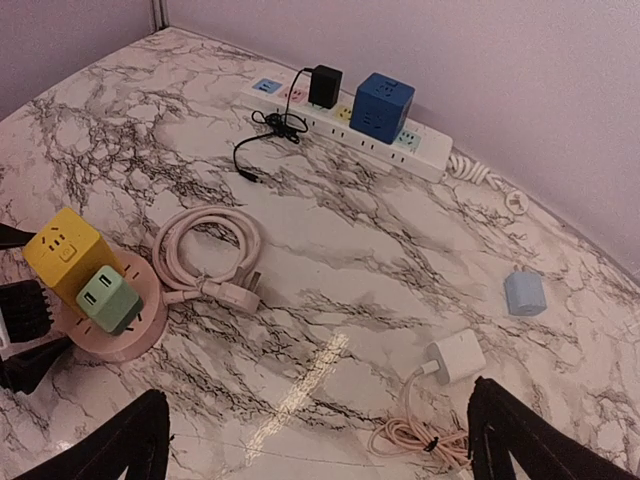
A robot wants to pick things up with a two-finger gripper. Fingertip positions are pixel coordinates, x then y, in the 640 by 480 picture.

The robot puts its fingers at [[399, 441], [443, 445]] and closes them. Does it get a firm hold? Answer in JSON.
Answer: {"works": true}

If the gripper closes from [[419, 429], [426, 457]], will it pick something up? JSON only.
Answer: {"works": true}

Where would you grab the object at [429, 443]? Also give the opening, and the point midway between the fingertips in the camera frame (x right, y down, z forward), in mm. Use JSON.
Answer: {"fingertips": [[419, 411], [419, 475]], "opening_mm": 58, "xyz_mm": [90, 173, 245]}

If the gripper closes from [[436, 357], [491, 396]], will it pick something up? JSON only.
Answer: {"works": false, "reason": "finger_hits_object"}

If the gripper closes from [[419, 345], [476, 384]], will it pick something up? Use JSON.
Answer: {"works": true}

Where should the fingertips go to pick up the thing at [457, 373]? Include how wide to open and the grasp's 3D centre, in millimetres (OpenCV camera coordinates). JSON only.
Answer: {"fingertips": [[431, 333], [456, 393]], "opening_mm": 63, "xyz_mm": [122, 115, 287]}

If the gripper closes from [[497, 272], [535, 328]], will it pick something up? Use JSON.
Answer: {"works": true}

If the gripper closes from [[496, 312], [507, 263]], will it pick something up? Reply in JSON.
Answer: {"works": false, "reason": "slips"}

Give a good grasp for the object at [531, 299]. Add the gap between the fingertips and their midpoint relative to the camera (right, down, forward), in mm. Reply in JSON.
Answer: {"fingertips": [[491, 295], [547, 300]], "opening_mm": 84, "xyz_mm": [235, 68, 335]}

